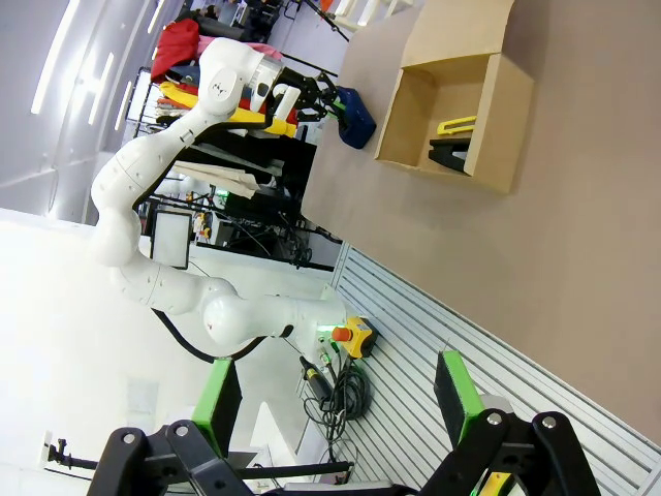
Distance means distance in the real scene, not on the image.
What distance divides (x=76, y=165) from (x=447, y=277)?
522.3cm

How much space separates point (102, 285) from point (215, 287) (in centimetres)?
99.1

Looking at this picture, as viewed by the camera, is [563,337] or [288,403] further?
[288,403]

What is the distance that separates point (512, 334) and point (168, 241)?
1.016 metres

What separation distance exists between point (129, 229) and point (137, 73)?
739.7 cm

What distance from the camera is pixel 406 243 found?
67.3 centimetres

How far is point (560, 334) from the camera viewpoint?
0.382m

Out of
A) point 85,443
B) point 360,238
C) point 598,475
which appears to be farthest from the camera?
point 85,443

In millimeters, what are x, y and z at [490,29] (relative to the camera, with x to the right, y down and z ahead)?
(225, -321, 429)

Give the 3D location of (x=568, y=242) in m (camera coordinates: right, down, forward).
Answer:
(0.288, -0.017, 0.391)

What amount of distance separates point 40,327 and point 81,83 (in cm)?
336.6

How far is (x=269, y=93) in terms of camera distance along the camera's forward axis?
2.496 feet

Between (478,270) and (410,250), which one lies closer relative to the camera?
(478,270)

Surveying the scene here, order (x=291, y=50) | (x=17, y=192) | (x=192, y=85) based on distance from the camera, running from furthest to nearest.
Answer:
(x=291, y=50) → (x=17, y=192) → (x=192, y=85)

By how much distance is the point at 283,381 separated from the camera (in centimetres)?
140.0

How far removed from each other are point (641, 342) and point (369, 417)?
717 mm

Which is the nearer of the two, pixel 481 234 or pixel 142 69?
pixel 481 234

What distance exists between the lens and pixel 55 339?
136.4 cm

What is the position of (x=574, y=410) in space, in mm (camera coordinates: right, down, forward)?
(365, 231, 444)

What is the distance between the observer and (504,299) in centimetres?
46.6

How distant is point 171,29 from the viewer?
65.11 inches

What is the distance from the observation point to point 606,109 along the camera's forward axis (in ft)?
1.138

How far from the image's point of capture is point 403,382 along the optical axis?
80.4 centimetres
